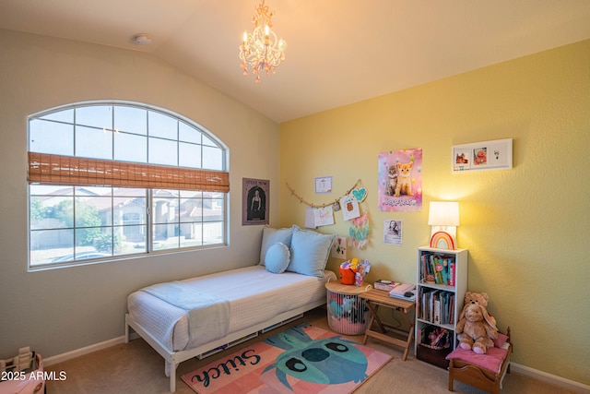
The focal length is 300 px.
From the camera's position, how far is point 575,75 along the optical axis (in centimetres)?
208

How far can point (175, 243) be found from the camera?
3.21 m

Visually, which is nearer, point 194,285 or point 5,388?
point 5,388

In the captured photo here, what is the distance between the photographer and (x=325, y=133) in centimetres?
360

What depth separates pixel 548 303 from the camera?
2188 millimetres

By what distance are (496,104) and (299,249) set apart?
90.8 inches

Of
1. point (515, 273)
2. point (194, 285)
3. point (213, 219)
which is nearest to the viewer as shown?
point (515, 273)

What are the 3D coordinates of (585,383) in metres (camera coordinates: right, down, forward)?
(2.01, 1.29, 2.05)

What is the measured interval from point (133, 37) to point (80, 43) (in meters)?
0.44

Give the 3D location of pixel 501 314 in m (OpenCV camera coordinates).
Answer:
(1.66, 0.94, 2.37)

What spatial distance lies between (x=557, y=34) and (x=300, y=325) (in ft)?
10.5

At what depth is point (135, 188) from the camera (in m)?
2.90

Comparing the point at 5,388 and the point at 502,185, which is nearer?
the point at 5,388

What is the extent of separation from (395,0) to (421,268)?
6.71 feet

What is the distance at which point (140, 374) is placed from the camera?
7.38 feet

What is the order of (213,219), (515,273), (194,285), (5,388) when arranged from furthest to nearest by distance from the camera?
1. (213,219)
2. (194,285)
3. (515,273)
4. (5,388)

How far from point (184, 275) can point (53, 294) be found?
1095 millimetres

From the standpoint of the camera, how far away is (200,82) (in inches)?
131

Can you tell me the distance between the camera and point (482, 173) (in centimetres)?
246

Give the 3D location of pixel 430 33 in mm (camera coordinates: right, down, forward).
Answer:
(982, -1187, 2152)

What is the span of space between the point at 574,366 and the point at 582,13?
7.73 feet

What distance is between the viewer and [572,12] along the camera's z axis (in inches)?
72.3

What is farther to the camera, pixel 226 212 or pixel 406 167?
pixel 226 212
